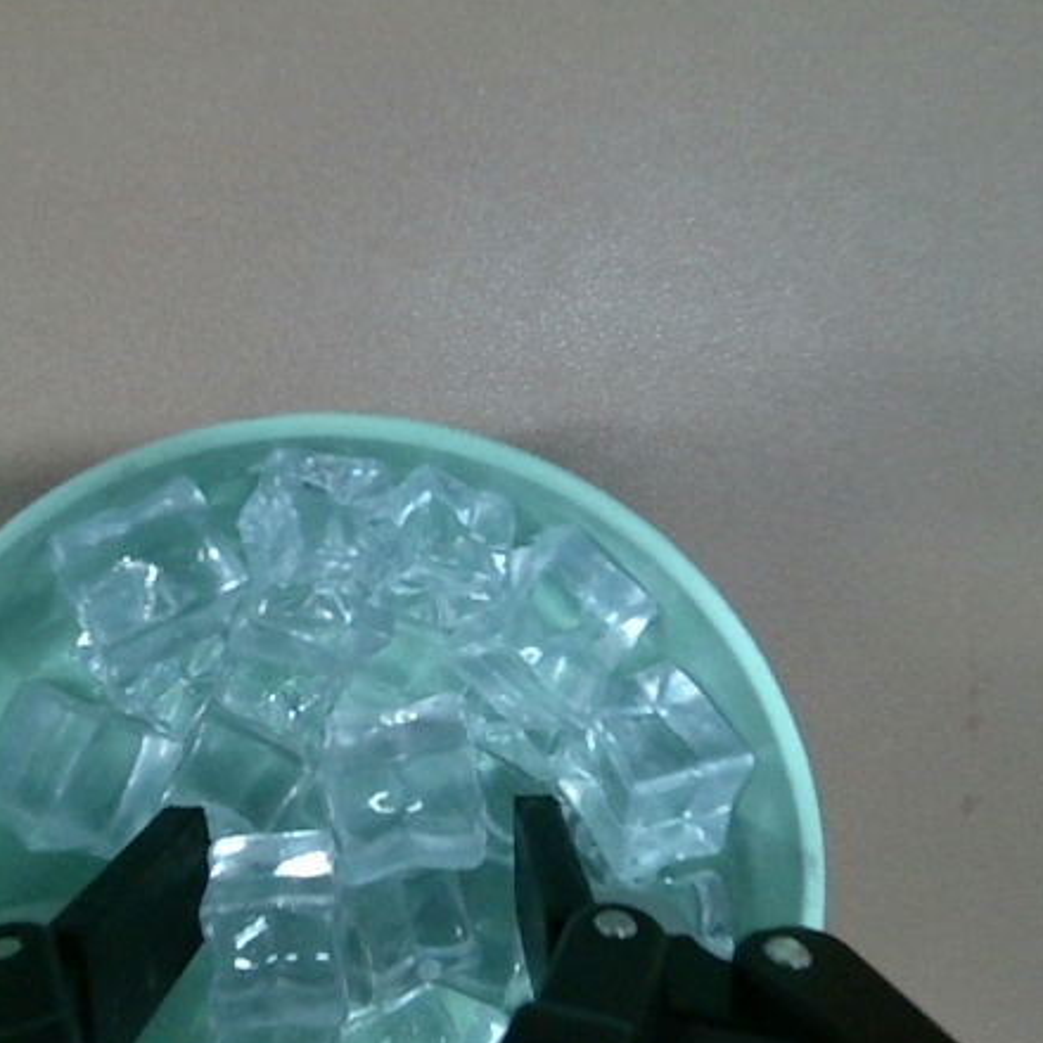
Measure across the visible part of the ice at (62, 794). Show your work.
Physical span ≈ 2.5 cm
Edge pixels: (35, 850), (105, 710)
Span in pixels = √((105 - 35)² + (850 - 710)²) = 157 px
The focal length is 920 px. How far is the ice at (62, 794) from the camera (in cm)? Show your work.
Depth = focal length × physical span / span in pixels = 920 × 2.5 / 157 = 14.6 cm
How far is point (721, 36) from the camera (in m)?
0.161
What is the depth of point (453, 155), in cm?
16.3
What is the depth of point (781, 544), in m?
0.169
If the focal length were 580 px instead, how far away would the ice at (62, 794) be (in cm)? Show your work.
Depth = focal length × physical span / span in pixels = 580 × 2.5 / 157 = 9.2 cm
